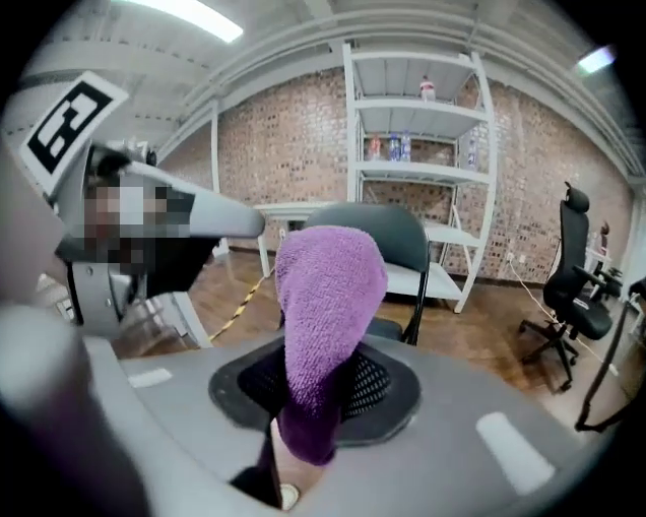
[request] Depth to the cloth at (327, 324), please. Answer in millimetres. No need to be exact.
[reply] The depth is 71mm.
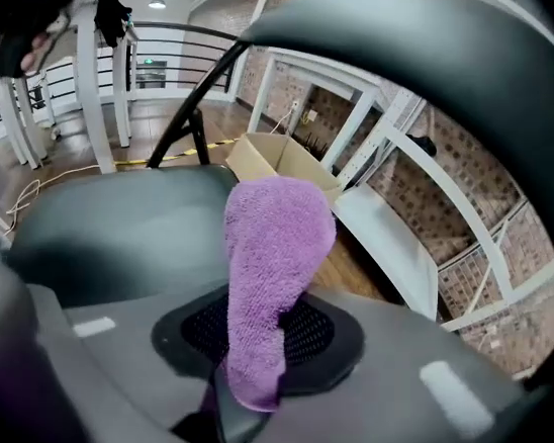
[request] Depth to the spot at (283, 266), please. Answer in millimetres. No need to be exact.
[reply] The depth is 72mm.
